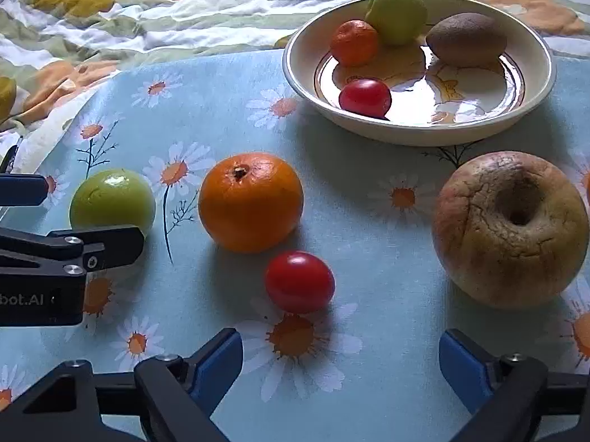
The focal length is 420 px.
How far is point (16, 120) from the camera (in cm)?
72.6
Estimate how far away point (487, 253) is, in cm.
15.7
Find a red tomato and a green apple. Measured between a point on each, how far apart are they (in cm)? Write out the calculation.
Red tomato: pixel (299, 283), depth ≈ 19.1 cm
Green apple: pixel (396, 11), depth ≈ 29.5 cm
Offset across the image ≈ 20.8 cm
Depth offset = 29.5 - 19.1 = 10.4 cm
Total distance = √(offset across the image² + depth offset²) = √(20.8² + 10.4²) = 23.3 cm
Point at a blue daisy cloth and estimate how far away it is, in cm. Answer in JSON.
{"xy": [349, 377], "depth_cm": 18.7}
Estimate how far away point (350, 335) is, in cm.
19.8
